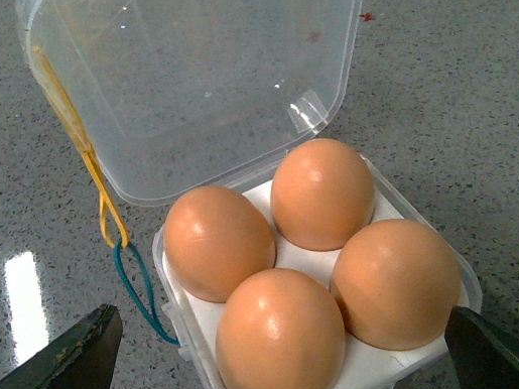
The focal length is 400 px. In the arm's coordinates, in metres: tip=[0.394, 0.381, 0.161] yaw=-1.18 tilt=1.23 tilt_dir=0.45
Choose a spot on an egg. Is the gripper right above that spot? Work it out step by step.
Egg: pixel (282, 338)
Going straight down, the gripper lands at: (279, 342)
Error right in the image ≈ 0.002 m
Error up in the image ≈ 0.001 m
Image right, in the arm's axes = (cos(yaw), sin(yaw)) = (cos(-1.18), sin(-1.18)) = (0.381, -0.925)
Image up, in the arm's axes = (-sin(yaw), cos(yaw)) = (0.925, 0.381)
Move = error right · image right + error up · image up = 0.002 · (0.381, -0.925) + 0.001 · (0.925, 0.381) = (0.002, -0.001) m
Target = tip + move = (0.394, 0.381) + (0.002, -0.001) = (0.396, 0.380) m
Distance to move = √(0.002² + (-0.001)²) = 0.002 m
Lined up (within 0.02 m)? 0.002 < 0.02, so yes
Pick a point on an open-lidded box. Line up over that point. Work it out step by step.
Open-lidded box: pixel (379, 375)
Going straight down, the gripper lands at: (279, 342)
Error right in the image ≈ 0.029 m
Error up in the image ≈ -0.002 m
Image right, in the arm's axes = (cos(yaw), sin(yaw)) = (cos(-1.18), sin(-1.18)) = (0.381, -0.925)
Image up, in the arm's axes = (-sin(yaw), cos(yaw)) = (0.925, 0.381)
Move = error right · image right + error up · image up = 0.029 · (0.381, -0.925) + (-0.002) · (0.925, 0.381) = (0.009, -0.028) m
Target = tip + move = (0.394, 0.381) + (0.009, -0.028) = (0.403, 0.353) m
Distance to move = √(0.009² + (-0.028)²) = 0.029 m
Lined up to begin with (within 0.02 m)? 0.029 ≥ 0.02, so no
